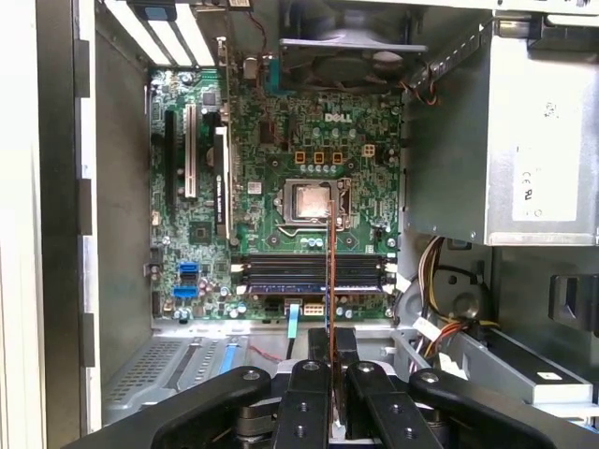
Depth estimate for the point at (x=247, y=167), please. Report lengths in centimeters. 36.3cm
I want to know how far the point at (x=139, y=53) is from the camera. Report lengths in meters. 0.321m
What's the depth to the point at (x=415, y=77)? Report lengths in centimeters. 32.3cm
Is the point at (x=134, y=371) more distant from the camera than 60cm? No
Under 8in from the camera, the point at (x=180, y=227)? No
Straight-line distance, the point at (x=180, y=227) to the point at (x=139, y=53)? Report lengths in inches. 6.3in
